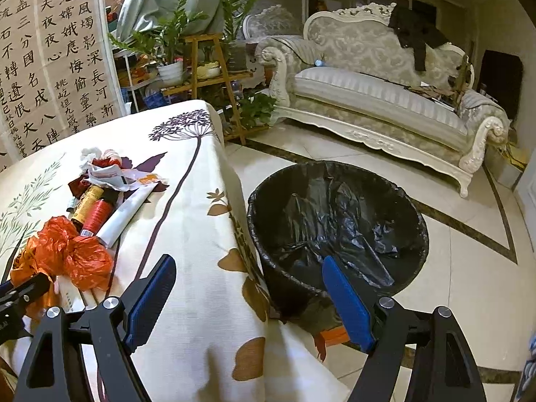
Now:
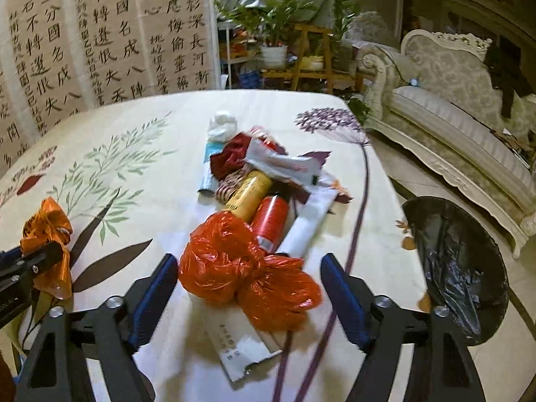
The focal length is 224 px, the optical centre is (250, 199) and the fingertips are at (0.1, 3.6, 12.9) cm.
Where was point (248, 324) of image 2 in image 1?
[75, 287]
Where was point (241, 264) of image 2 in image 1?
[58, 244]
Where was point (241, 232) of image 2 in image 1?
[60, 225]
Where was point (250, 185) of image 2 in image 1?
[87, 196]
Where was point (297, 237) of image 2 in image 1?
[108, 225]
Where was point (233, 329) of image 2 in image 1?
[71, 294]
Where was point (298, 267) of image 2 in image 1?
[96, 241]
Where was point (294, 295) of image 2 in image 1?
[93, 261]
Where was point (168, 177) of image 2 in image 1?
[54, 206]
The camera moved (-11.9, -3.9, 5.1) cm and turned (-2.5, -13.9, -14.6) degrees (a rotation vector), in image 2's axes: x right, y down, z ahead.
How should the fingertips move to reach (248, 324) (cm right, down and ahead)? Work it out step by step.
In image 1: (75, 287)
Lens distortion: too large to triangulate
Depth by eye ≈ 11.5 cm
Right of the camera ≈ -0.1 cm
Down from the camera ≈ 7.2 cm
Offset = (right, down, depth) - fingertips = (-0.1, 7.2, 11.5) - (0.1, 3.6, 12.9) = (-0.2, 3.6, -1.4) cm
Would closing now pinch that exact spot? no
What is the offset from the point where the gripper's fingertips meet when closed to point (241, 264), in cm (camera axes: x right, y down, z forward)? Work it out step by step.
In image 1: (58, 244)
Lens distortion: too large to triangulate
Depth by eye ≈ 11.1 cm
Right of the camera = (x - centre x) × depth / focal length = (241 - 250) × 11.1 / 224 = -0.4 cm
Down from the camera = (y - centre y) × depth / focal length = (264 - 199) × 11.1 / 224 = 3.2 cm
Offset = (right, down, depth) - fingertips = (-0.4, 3.2, 11.1) - (0.1, 3.6, 12.9) = (-0.5, -0.4, -1.8) cm
Would closing now pinch that exact spot? yes
